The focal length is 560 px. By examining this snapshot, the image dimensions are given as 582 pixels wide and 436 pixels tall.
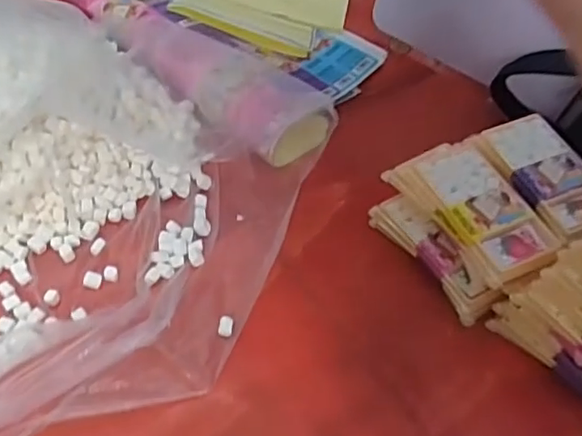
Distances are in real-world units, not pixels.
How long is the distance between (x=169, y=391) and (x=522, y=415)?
29.7 cm

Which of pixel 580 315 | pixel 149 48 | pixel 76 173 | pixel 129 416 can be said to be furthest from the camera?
pixel 149 48

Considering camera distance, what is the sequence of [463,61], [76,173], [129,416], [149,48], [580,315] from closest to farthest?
[129,416] → [580,315] → [76,173] → [149,48] → [463,61]

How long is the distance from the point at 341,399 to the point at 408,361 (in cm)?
7.0

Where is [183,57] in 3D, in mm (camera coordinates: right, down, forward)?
(-121, -174, 636)

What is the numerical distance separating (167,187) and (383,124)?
26.1cm

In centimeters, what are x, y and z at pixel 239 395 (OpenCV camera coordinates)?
(-4.3, 15.0, 45.5)

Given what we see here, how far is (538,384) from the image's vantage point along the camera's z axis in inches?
19.80

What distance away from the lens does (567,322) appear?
1.578ft

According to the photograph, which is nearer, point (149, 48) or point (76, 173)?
point (76, 173)

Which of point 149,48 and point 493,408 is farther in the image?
point 149,48

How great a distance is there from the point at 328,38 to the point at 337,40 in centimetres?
1.2

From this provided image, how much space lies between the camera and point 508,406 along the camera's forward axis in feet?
1.600

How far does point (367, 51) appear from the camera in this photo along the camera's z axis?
73.3cm

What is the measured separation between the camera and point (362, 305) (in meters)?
0.517

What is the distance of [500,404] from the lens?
0.487m

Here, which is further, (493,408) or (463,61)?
(463,61)

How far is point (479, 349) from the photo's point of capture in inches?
20.28

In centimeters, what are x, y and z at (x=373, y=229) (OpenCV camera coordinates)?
(8.0, 1.4, 58.3)

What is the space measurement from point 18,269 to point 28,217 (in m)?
0.053

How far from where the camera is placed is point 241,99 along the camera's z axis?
0.607 metres

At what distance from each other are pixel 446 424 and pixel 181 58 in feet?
1.501

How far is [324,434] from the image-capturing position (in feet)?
1.467
